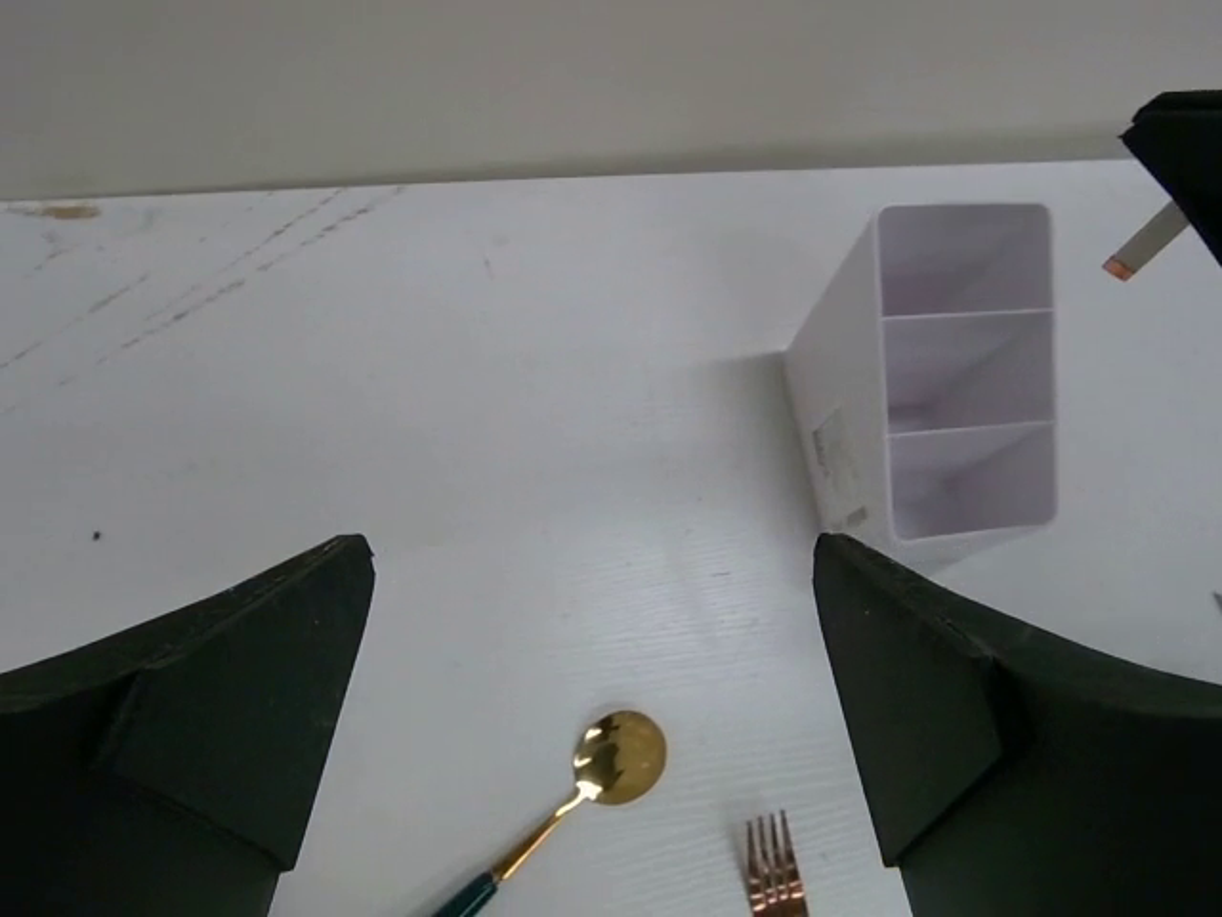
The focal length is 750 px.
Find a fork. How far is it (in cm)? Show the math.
Location: (774, 883)
Edge pixels: (747, 873), (794, 863)
Span in pixels = √((794 − 747)² + (873 − 863)²) = 48 px
Real span ≈ 2.4 cm
Depth = focal length × real span ÷ span in pixels = 750 × 2.4 ÷ 48 = 37.5 cm
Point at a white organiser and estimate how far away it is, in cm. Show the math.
Location: (919, 363)
Edge pixels: (791, 386), (1053, 381)
Span in pixels = √((1053 − 791)² + (386 − 381)²) = 262 px
Real span ≈ 13.4 cm
Depth = focal length × real span ÷ span in pixels = 750 × 13.4 ÷ 262 = 38.4 cm
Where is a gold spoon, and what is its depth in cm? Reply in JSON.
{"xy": [621, 749], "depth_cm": 36.9}
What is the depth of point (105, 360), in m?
0.401
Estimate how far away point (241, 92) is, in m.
0.388
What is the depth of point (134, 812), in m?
0.079
